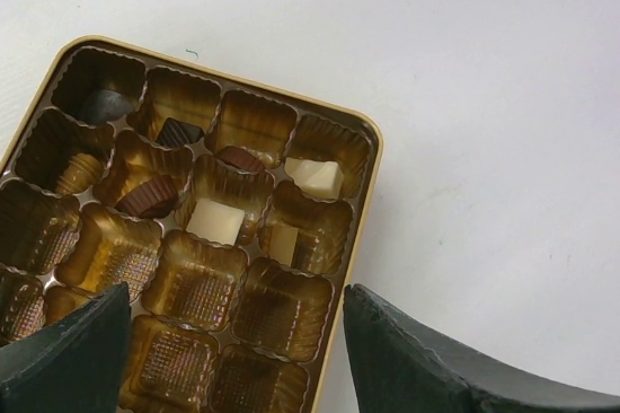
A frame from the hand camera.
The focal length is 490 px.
Between the small shiny dimpled tray at pixel x=182, y=186 and the image centre, which has the larger pixel x-coordinate, the object or the centre?
the centre
Would cropping away the left half of this picture keep the part of the small shiny dimpled tray at pixel x=182, y=186 in view?
no
If a grasp were aimed at the exact centre of this view, on which side of the gripper would the chocolate at pixel x=149, y=202 be, left or right?
left
To tow the chocolate at pixel x=149, y=202 closer to the centre of the photo, which side of it should the rope be tied to, left or right?
right
